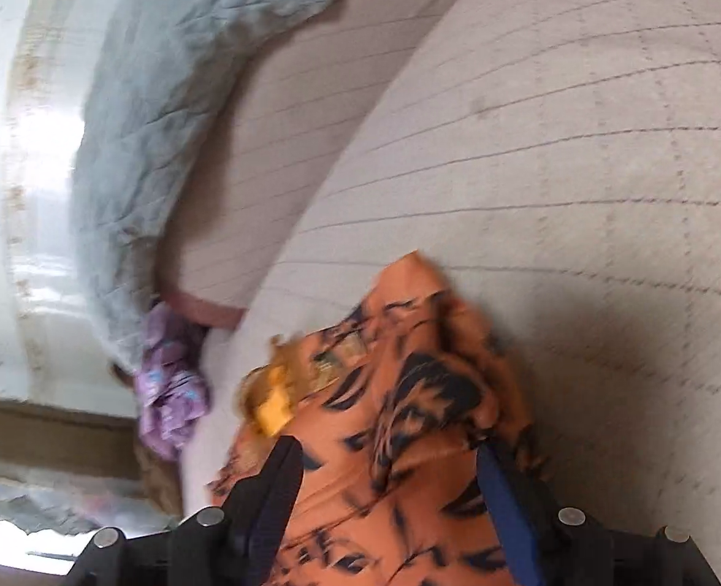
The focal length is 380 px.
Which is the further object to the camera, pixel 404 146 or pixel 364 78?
pixel 364 78

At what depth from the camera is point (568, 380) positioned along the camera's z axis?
13.3 centimetres

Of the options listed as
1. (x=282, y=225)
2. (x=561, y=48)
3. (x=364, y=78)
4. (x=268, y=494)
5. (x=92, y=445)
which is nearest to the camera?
(x=268, y=494)

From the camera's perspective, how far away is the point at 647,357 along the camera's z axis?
10.7cm

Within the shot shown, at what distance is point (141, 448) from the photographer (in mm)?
741

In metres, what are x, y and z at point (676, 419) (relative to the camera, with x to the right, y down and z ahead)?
(0.110, 0.040, 0.091)

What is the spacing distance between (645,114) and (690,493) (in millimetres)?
157

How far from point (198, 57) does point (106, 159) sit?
16.3 centimetres

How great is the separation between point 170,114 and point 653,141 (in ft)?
1.258

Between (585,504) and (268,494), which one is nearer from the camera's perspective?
(268,494)

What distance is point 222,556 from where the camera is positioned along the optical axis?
0.062 m

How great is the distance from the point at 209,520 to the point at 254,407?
1.031 ft

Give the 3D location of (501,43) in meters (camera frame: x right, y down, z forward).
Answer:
(0.093, -0.179, 0.209)

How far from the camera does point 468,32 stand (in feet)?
0.805

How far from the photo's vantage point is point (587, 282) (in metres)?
0.136

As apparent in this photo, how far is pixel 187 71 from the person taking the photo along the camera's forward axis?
0.938ft

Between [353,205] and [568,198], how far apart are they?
198 mm

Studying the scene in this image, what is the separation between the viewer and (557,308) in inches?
5.73

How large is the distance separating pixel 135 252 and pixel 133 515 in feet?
3.468

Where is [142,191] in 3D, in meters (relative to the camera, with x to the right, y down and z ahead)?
(-0.238, -0.118, 0.354)

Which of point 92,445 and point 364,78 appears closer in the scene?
point 364,78

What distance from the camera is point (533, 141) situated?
172 millimetres

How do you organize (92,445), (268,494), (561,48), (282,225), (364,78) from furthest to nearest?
1. (92,445)
2. (282,225)
3. (364,78)
4. (561,48)
5. (268,494)
